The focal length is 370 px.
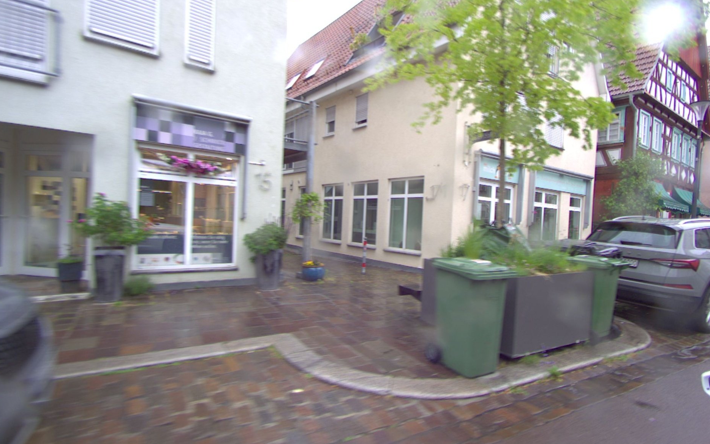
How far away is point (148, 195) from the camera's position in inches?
246

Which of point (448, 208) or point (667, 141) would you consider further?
point (667, 141)

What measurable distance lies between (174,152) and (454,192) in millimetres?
6243

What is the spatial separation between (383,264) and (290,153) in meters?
4.13

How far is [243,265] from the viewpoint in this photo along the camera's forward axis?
7.14 m

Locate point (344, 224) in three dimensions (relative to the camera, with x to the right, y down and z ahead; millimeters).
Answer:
(-347, 64, 12721)

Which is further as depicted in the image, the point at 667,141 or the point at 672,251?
the point at 667,141

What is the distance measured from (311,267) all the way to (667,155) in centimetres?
1744

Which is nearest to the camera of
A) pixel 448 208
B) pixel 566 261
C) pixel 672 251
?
pixel 566 261

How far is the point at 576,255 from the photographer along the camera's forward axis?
4731mm

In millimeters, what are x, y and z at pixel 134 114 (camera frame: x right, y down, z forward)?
(-3485, -1622, 5954)

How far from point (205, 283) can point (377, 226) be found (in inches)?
228

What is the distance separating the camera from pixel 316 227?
46.7ft

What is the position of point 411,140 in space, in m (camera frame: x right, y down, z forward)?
(1.54, -2.16, 10.31)

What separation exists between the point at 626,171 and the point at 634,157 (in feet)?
1.66

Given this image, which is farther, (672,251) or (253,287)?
(253,287)

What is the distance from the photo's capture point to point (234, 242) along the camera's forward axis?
708 cm

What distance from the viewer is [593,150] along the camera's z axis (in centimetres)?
1457

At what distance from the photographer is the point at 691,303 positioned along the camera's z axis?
5255 millimetres

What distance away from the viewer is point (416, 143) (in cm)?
1008

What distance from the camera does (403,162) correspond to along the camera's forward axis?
10479 mm

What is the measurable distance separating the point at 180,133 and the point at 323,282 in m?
3.88

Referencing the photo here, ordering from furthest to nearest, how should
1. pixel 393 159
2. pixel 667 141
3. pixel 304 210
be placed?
pixel 667 141
pixel 393 159
pixel 304 210
